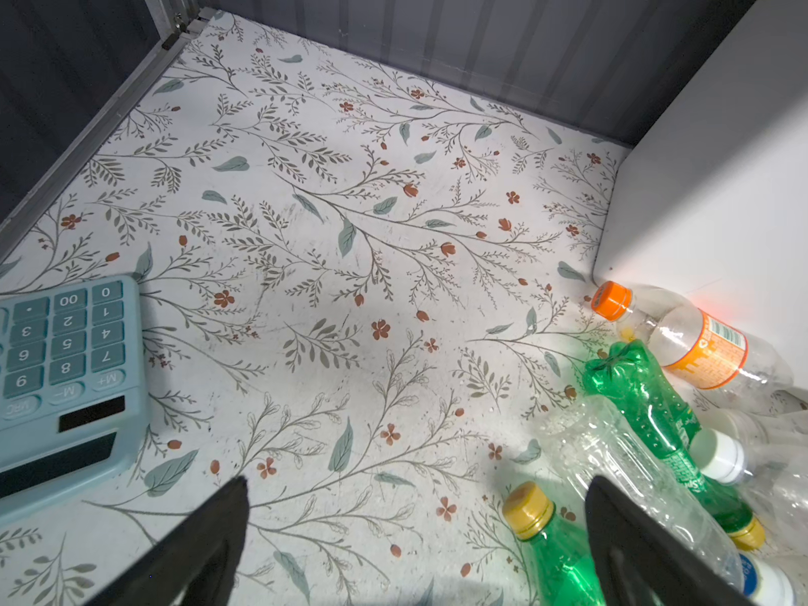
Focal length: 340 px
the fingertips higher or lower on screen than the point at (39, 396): lower
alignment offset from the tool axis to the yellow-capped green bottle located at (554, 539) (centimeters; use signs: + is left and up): (-8.9, -13.2)
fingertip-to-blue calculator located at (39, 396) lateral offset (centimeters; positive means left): +22.4
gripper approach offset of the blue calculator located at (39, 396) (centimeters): 10.0
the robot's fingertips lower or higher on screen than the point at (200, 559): higher
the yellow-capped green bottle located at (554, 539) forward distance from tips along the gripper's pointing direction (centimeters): 6.6
